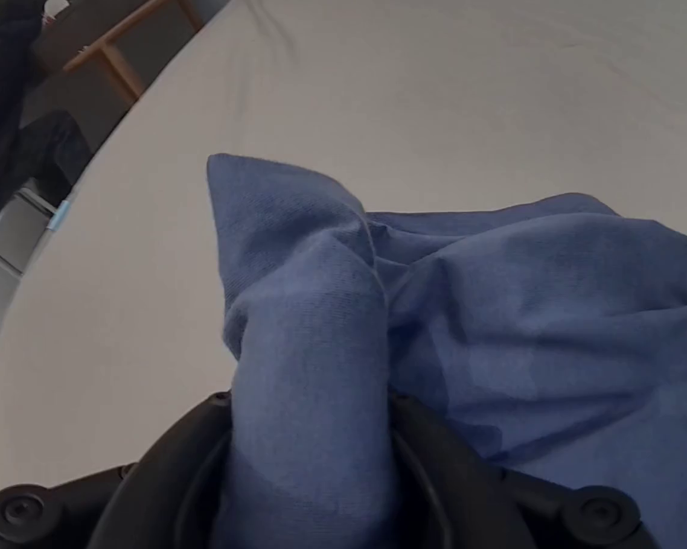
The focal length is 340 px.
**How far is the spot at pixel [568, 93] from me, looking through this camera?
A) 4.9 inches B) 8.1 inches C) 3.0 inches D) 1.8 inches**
B

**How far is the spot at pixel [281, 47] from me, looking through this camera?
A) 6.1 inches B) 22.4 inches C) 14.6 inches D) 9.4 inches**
C

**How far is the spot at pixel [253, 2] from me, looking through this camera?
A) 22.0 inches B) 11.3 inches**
A

